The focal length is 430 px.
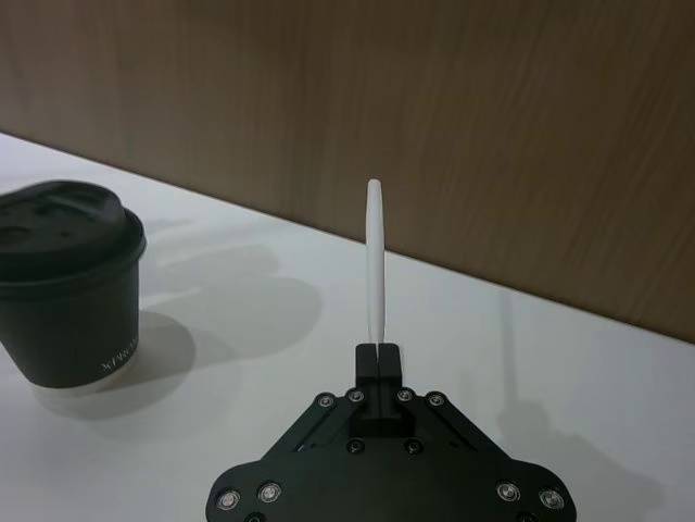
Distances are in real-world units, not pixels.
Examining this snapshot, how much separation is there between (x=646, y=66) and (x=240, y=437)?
1.186 feet

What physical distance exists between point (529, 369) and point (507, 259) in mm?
146

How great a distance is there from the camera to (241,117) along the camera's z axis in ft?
1.370

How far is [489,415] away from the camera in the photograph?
258 mm

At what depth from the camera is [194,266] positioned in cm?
33.0

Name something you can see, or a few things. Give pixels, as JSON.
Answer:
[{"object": "straw", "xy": [375, 262]}]

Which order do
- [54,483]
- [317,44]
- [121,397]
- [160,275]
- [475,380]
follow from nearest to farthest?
1. [54,483]
2. [121,397]
3. [475,380]
4. [160,275]
5. [317,44]

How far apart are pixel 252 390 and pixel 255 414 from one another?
0.016 meters

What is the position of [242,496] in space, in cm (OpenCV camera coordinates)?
(-2.7, 5.9, 10.5)

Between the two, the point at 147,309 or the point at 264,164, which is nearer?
the point at 147,309

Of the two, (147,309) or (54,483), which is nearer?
(54,483)

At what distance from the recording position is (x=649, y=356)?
315 mm

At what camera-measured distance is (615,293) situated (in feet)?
1.301

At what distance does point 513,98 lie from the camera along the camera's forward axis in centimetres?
33.6

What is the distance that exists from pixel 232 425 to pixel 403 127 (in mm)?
276

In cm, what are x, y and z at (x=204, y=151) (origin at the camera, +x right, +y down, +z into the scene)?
(-15.5, -11.7, 45.4)

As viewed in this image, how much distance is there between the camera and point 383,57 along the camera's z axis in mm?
346

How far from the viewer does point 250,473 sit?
0.364 ft
